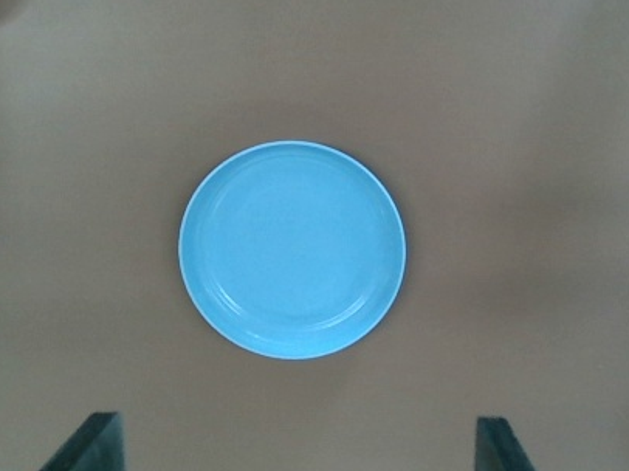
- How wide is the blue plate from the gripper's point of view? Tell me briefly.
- Somewhere near 19.9 centimetres.
